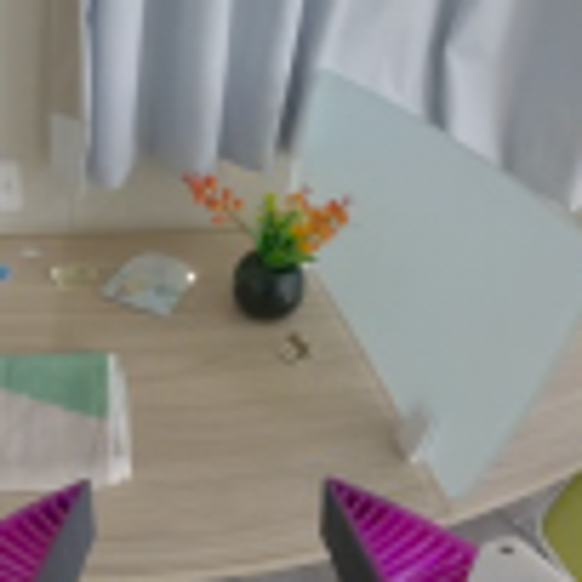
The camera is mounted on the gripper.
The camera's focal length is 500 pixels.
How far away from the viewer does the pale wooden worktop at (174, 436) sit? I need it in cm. approx. 51.6 cm
